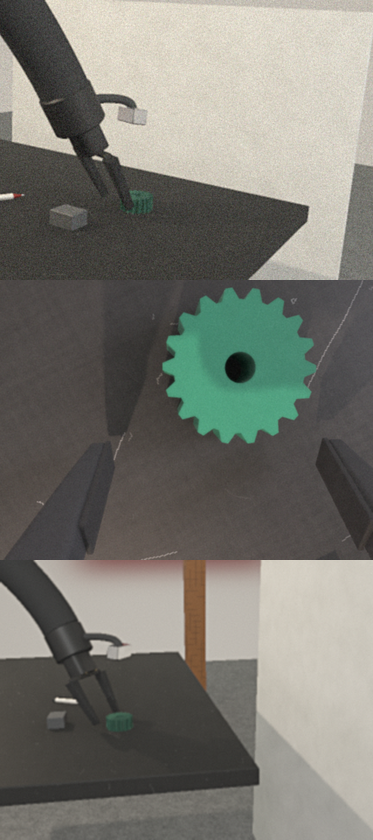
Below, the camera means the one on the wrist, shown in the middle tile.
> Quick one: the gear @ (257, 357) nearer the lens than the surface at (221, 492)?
Yep.
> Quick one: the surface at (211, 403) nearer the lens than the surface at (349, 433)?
Yep.
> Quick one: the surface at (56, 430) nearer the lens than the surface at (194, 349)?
Nope.
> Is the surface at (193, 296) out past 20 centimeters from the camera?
Nope.
